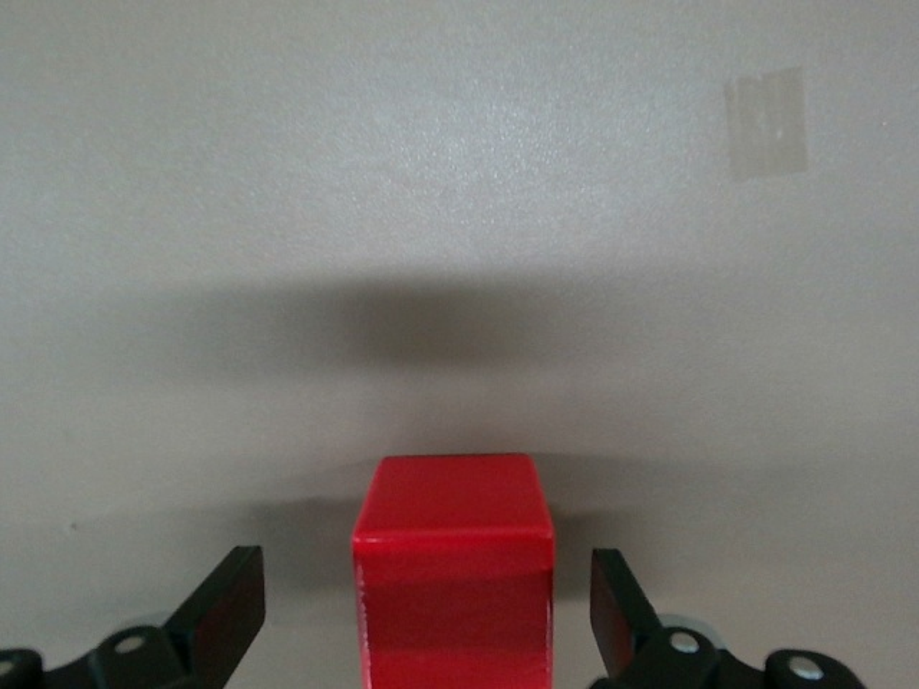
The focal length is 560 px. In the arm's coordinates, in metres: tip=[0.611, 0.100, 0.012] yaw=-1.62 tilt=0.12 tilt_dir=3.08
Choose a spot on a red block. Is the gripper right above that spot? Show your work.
Red block: pixel (453, 538)
Where the gripper would land: (429, 561)
Gap right in the picture: about 0.009 m
Gap up in the picture: about 0.026 m
Picture right, in the arm's axes = (cos(yaw), sin(yaw)) = (cos(-1.62), sin(-1.62)) = (-0.049, -0.999)
Picture up, in the arm's axes = (-sin(yaw), cos(yaw)) = (0.999, -0.049)
Move = gap right * picture right + gap up * picture up = 0.009 * (-0.049, -0.999) + 0.026 * (0.999, -0.049) = (0.026, -0.010) m
Goal = tip + move = (0.611, 0.100) + (0.026, -0.010) = (0.637, 0.090) m
Distance to move = sqrt(0.026^2 + (-0.010)^2) = 0.028 m
Lined up (within 0.02 m)? 0.028 >= 0.02, so no
